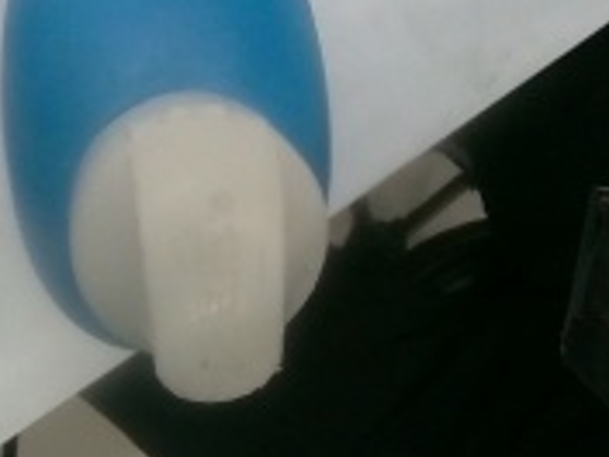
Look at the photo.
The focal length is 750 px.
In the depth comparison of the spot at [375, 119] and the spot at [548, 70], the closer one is the spot at [375, 119].
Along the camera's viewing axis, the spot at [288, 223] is 0.09 meters out.
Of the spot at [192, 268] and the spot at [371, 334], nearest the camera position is the spot at [192, 268].
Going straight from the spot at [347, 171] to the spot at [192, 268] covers 0.25 meters.
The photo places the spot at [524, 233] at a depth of 0.55 meters.
